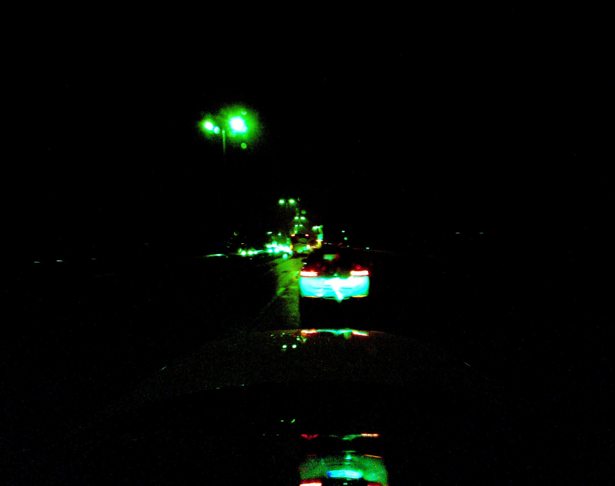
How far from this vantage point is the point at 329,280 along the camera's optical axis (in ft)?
16.8

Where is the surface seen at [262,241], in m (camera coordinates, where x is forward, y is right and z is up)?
(69.32, -14.95, -0.01)

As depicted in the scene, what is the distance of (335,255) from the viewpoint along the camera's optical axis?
5280 mm

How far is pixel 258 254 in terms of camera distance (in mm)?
23034

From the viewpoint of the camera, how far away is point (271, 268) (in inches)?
584

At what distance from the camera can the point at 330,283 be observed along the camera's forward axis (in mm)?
5100

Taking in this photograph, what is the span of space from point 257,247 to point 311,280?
6610 cm

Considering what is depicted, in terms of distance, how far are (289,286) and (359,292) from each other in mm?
3992

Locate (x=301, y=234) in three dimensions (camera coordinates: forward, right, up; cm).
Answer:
(3162, -144, 94)

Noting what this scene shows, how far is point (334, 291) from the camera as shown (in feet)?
16.6

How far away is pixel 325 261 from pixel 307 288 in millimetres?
721

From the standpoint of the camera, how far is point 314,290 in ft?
16.8

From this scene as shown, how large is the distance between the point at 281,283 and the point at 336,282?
450cm

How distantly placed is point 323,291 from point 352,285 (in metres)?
0.67

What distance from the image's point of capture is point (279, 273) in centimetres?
1257

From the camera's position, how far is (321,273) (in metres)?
5.18

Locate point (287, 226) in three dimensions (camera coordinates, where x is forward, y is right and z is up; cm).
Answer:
(4560, -474, 286)
